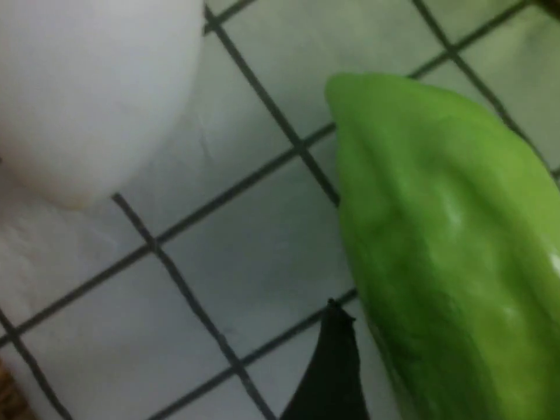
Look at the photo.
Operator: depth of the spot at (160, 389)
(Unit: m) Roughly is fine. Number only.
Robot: 0.14
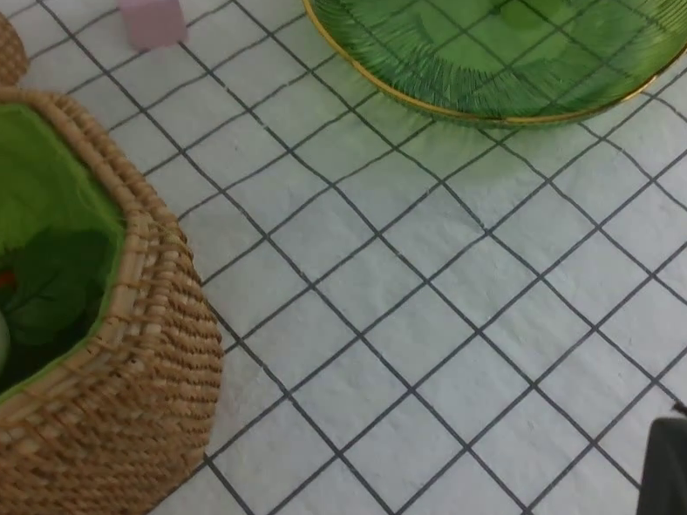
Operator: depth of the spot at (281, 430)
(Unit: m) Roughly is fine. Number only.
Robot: 0.39
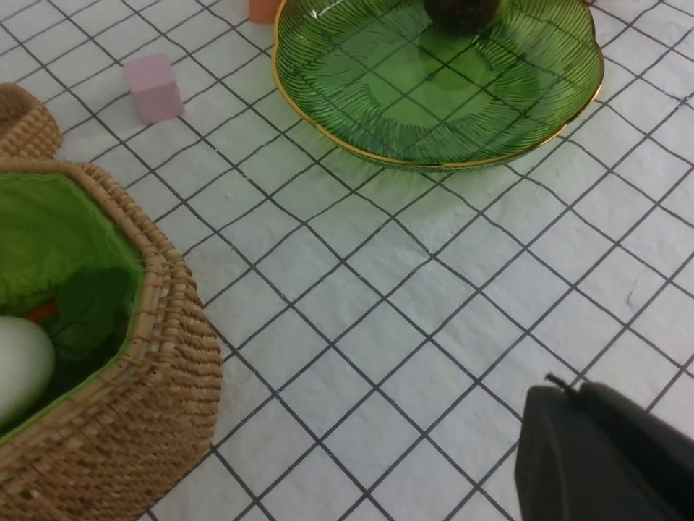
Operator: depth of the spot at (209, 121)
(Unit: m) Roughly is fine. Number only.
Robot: 0.54
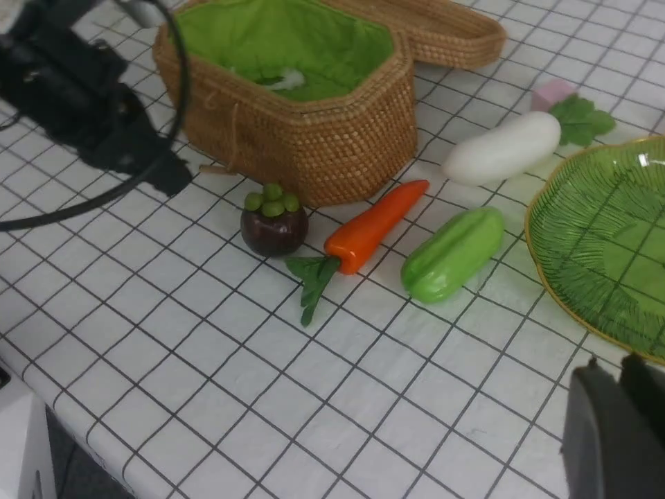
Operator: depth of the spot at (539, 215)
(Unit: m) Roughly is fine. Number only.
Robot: 0.57
